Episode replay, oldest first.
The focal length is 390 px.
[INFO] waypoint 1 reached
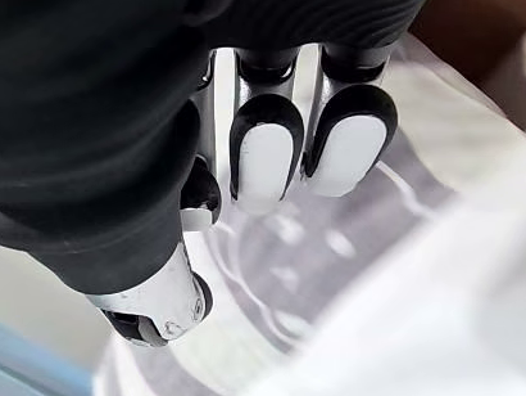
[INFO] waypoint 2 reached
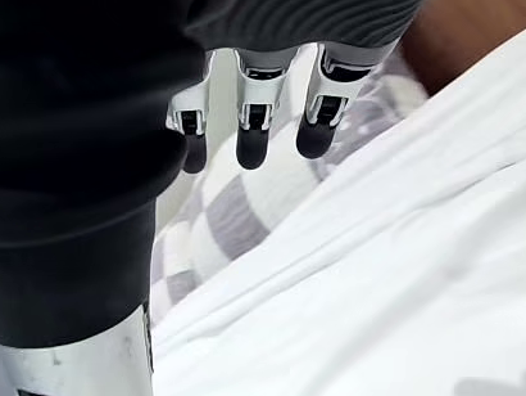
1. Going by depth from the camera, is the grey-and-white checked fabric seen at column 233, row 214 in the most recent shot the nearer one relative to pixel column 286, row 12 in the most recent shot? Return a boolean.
false
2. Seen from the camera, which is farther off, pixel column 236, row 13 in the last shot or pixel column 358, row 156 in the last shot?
pixel column 358, row 156 in the last shot
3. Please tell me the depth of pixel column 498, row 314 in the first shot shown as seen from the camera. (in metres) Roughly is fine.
0.17
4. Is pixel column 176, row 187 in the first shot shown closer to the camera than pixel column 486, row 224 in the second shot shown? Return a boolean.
true
